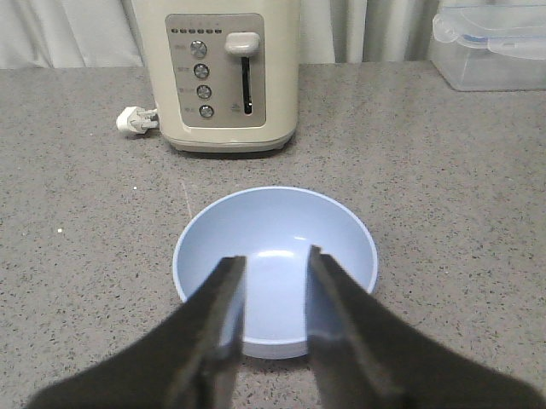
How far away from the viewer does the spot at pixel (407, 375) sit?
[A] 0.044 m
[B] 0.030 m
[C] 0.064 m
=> C
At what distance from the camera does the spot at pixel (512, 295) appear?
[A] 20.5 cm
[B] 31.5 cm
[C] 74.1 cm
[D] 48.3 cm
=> B
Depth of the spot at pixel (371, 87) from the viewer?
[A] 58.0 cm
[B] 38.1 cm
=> A
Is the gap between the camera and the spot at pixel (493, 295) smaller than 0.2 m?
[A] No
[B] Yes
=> A
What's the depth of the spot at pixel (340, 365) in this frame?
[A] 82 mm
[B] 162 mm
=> A
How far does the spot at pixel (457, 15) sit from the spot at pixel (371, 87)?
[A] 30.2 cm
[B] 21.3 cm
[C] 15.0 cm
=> C
